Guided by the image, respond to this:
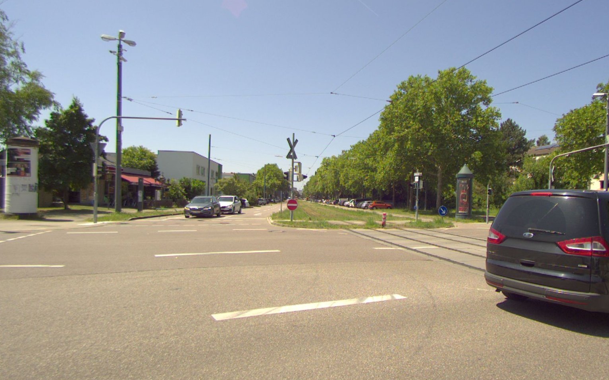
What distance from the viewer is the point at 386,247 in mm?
11738

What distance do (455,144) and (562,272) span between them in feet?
141

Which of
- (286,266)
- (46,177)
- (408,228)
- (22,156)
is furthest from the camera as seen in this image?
(46,177)

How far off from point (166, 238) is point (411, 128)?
33.8 meters

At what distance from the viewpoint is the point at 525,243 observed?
4.42 m

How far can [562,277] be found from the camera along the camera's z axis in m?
4.11

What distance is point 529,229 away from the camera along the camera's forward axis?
14.7 ft

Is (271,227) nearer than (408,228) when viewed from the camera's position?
Yes

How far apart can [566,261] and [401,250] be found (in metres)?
6.99

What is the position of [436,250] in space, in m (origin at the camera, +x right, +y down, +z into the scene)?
(3.92, 1.72, 11.39)

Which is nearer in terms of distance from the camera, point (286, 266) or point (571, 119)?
point (286, 266)

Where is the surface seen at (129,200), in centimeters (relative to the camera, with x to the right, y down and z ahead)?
(-1977, 114, 4513)

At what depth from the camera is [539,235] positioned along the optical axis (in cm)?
435

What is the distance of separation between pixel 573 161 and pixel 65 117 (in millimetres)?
44720

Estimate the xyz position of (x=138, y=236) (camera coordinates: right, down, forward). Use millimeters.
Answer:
(-5382, 1464, 12906)

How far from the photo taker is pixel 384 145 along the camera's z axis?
54.8 metres

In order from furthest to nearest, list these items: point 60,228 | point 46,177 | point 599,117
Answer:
point 599,117 → point 46,177 → point 60,228

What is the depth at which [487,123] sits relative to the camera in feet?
131

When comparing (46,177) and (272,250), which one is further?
(46,177)

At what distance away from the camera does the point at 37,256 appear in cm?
856

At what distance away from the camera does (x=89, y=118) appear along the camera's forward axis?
107ft

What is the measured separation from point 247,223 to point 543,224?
1606 centimetres

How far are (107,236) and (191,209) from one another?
1351cm
